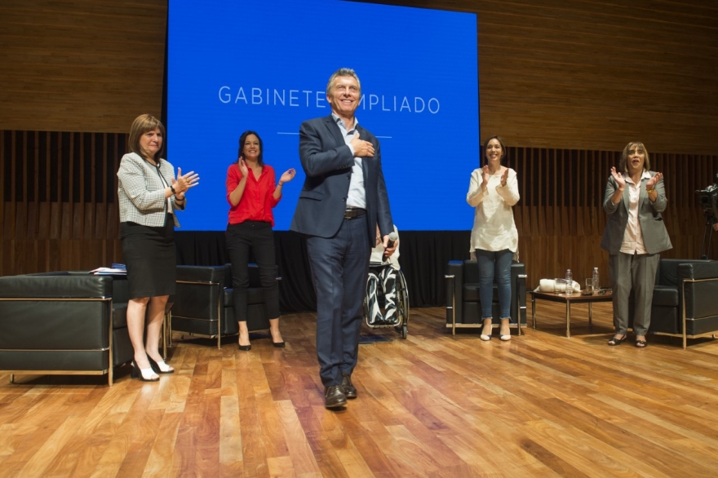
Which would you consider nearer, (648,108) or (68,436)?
(68,436)

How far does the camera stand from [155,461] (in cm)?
193

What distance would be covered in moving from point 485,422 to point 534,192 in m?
6.41

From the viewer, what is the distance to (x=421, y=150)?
6160 millimetres

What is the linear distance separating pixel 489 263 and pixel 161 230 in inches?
95.9

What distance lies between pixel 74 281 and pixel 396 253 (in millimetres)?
2536

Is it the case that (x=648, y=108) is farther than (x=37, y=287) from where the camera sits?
Yes

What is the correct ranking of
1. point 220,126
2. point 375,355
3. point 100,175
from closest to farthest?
point 375,355 → point 220,126 → point 100,175

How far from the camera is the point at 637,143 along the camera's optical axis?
411cm

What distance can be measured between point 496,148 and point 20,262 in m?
5.37

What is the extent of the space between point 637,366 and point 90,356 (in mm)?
3102

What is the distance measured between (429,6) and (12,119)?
5024mm

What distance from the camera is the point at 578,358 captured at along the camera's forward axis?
3.71 meters

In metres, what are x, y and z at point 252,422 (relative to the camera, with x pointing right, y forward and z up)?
(-0.44, 2.38, -0.76)

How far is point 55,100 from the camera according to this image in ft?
20.9

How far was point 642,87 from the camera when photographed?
8055mm

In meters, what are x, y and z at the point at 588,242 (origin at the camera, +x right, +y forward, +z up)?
(3.36, 8.39, -0.05)

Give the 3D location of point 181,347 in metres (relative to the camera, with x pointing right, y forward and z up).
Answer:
(-1.31, 4.25, -0.81)

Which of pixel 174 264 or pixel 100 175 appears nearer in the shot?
pixel 174 264

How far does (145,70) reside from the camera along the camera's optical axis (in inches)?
254

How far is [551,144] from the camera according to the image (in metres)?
8.09

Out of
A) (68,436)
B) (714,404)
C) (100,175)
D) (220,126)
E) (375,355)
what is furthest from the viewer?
(100,175)

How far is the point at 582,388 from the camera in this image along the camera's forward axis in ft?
9.58
